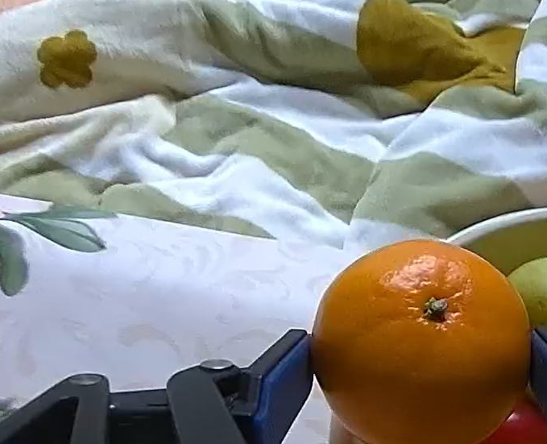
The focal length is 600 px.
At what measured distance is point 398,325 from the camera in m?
0.120

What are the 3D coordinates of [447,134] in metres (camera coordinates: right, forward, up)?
(0.139, 0.466, 0.071)

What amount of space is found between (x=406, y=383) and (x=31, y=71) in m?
0.551

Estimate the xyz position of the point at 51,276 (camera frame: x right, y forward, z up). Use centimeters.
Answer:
(-9.8, 24.9, -2.4)

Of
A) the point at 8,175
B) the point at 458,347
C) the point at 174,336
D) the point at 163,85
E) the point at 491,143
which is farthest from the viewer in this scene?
the point at 163,85

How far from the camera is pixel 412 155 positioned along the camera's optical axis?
0.464 m

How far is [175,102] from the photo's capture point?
57.5cm

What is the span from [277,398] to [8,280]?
7.09 inches

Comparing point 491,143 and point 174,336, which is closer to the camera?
point 174,336

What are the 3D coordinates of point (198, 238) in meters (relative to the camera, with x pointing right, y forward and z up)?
(-0.035, 0.276, -0.007)

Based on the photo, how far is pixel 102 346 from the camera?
231 millimetres

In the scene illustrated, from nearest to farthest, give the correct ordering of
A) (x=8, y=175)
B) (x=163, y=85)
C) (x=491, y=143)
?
1. (x=491, y=143)
2. (x=8, y=175)
3. (x=163, y=85)

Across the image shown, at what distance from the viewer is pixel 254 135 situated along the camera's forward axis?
0.537 metres

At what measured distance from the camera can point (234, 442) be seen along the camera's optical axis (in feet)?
0.270

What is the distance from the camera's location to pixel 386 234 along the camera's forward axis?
16.79 inches

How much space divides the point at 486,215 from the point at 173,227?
0.249 meters

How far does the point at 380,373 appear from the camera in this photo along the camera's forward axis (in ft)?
0.396

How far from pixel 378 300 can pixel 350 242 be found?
32.0 centimetres

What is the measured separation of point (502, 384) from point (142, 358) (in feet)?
0.489

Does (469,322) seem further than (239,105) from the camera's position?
No

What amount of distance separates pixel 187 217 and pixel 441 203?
0.644ft

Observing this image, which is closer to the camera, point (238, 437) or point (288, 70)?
point (238, 437)

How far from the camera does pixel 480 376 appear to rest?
11.6 centimetres
